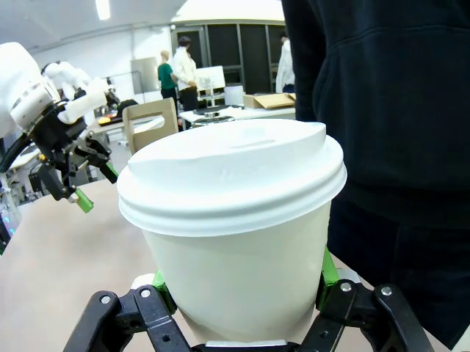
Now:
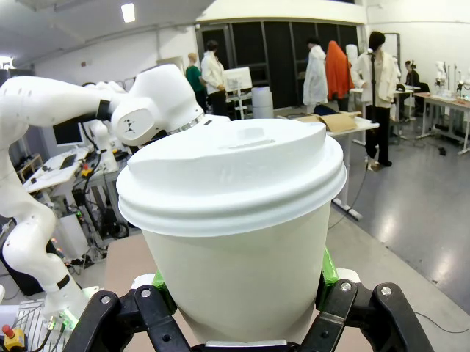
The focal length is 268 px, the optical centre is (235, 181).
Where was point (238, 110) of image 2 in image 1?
[210, 109]
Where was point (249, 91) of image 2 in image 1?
[222, 91]
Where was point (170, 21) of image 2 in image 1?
[146, 21]
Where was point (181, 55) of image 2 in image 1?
[155, 56]
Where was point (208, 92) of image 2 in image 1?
[179, 89]
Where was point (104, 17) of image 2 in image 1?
[79, 13]
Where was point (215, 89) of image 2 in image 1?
[186, 84]
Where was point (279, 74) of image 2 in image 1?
[254, 77]
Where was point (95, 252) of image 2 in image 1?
hidden
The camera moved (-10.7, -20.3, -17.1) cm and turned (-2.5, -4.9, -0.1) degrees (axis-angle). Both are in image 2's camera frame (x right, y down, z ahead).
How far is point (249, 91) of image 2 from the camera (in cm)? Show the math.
Same point in image 1: (222, 91)
Lens distortion: small
Corrected for the turn = (222, 91) rotated by (2.5, 4.9, 0.1) degrees = (245, 78)
Disparity in y = 78 - 91 = -13 px
Pixels from centre = 78 - 181 = -103 px
Depth = (focal length × move down - pixels from centre × move ahead) / disparity = (268 × (-20.3) - (-103) × (-17.1)) / (-13) = (-5440.4 - 1761.3) / (-13) = -7201.7 / (-13) = 554.0 cm
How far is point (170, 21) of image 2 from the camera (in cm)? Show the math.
Same point in image 1: (146, 21)
Lens distortion: too large to triangulate
Estimated depth ≈ 517.5 cm
